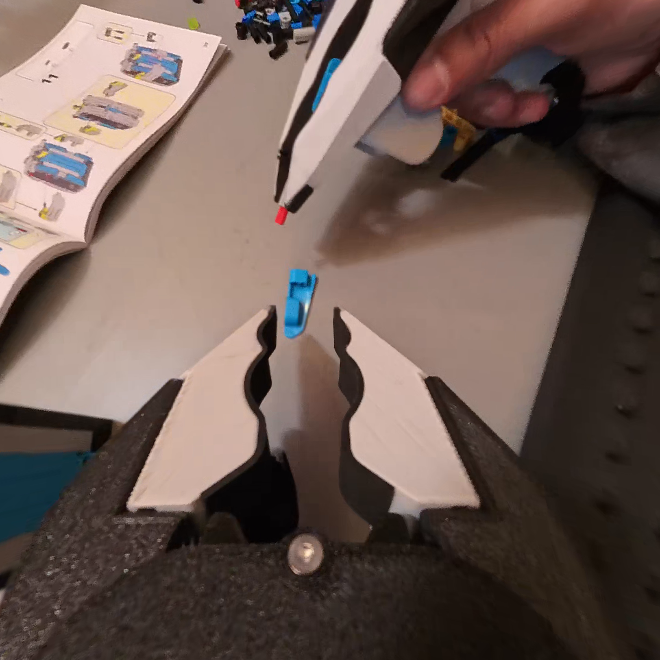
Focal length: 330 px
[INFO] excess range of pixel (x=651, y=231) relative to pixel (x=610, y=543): 6 cm
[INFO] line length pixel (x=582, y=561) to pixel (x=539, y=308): 12 cm
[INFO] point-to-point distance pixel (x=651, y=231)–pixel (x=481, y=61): 14 cm
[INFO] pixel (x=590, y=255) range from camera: 19 cm
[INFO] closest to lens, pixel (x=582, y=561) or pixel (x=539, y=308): pixel (x=582, y=561)
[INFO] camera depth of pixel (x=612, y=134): 19 cm
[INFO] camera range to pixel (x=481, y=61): 13 cm
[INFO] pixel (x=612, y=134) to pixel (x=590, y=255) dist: 7 cm
